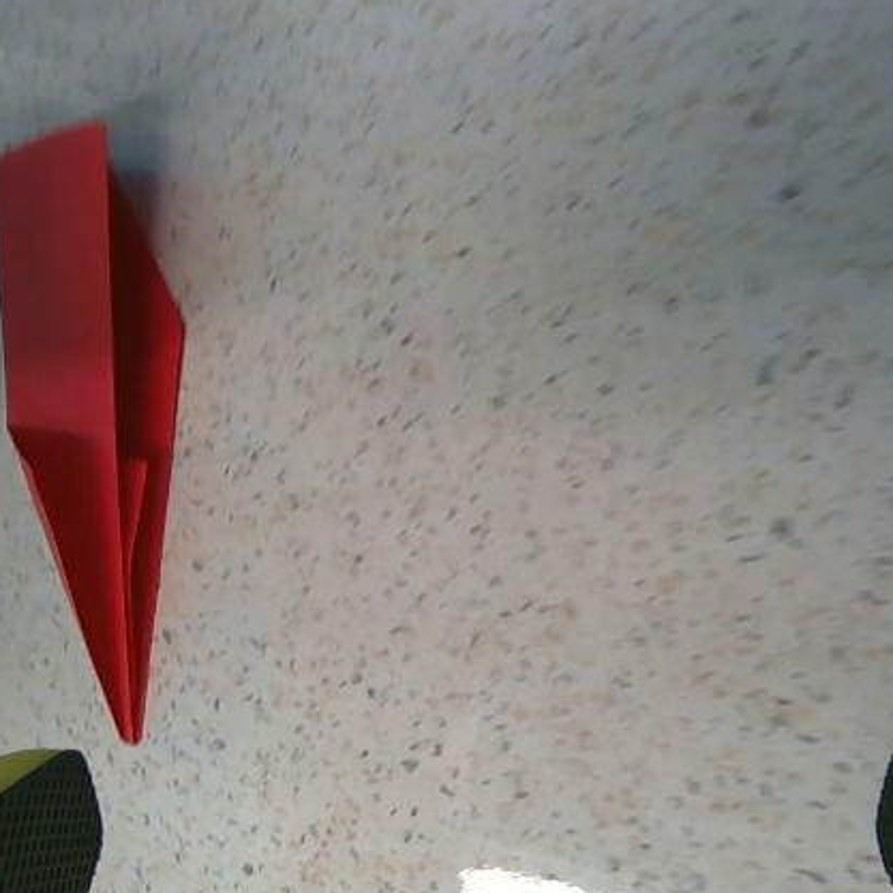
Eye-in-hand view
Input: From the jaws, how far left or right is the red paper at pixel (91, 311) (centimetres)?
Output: 12.0 centimetres left
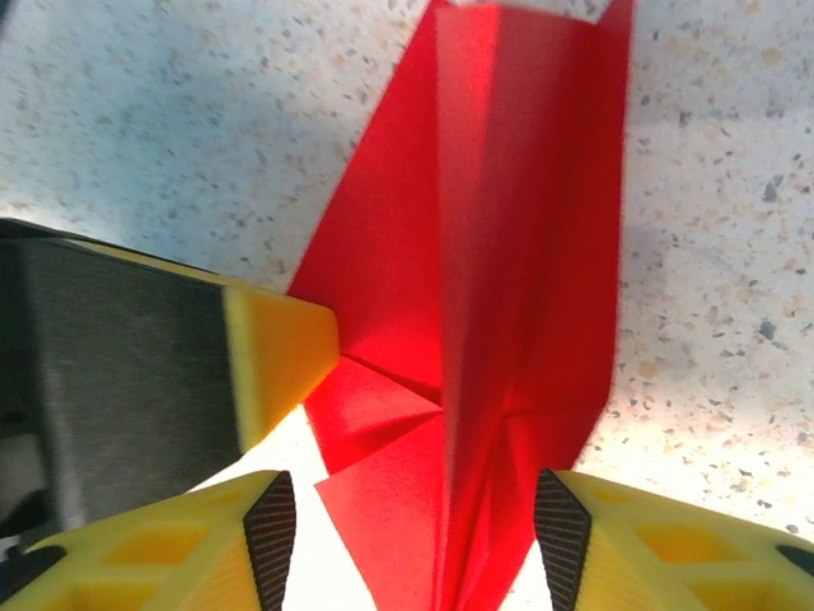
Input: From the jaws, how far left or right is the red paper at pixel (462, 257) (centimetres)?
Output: 1.2 centimetres right
